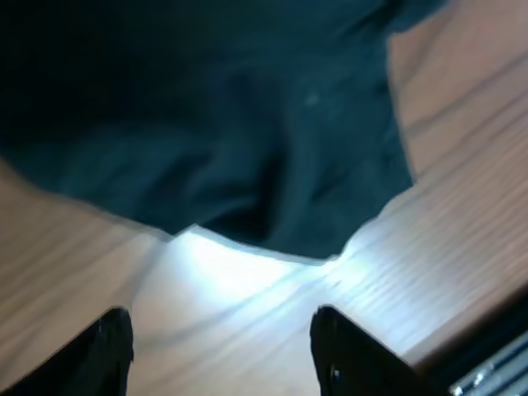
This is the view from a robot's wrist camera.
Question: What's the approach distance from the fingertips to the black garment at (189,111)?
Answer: Roughly 0.10 metres.

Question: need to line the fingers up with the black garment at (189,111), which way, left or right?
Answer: Left.

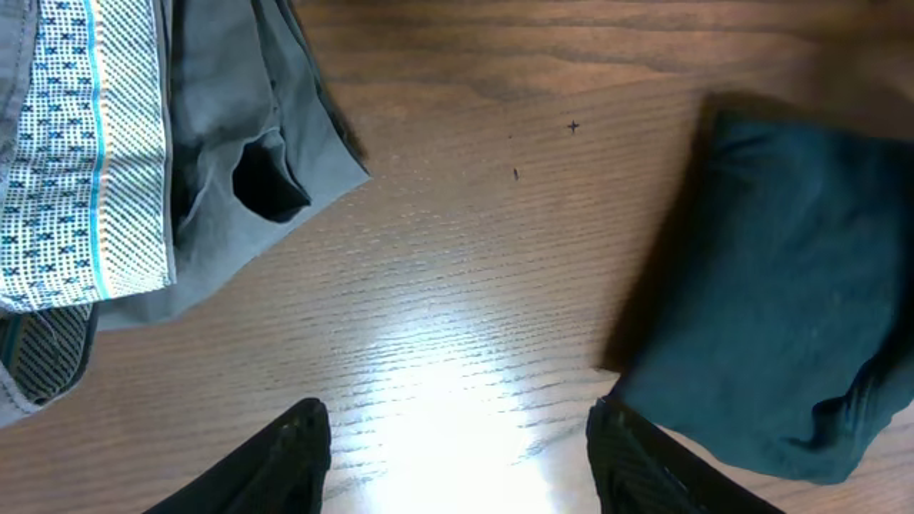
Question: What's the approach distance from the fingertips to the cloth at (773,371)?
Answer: Roughly 0.12 metres.

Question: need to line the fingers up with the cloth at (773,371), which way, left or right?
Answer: Right.

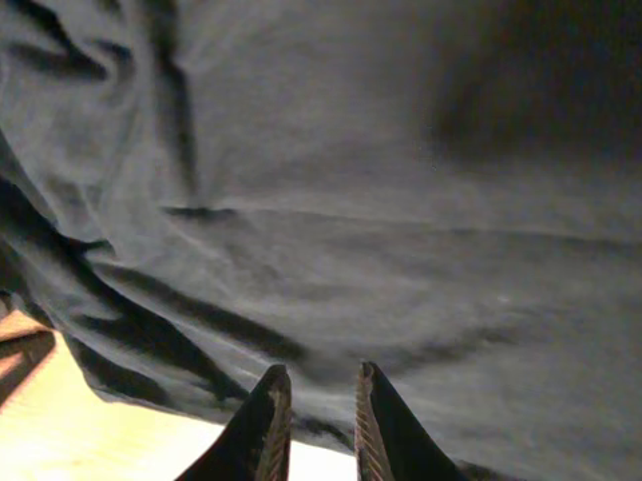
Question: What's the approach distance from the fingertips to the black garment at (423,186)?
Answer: Roughly 0.06 metres.

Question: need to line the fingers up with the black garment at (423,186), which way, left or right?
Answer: Right.

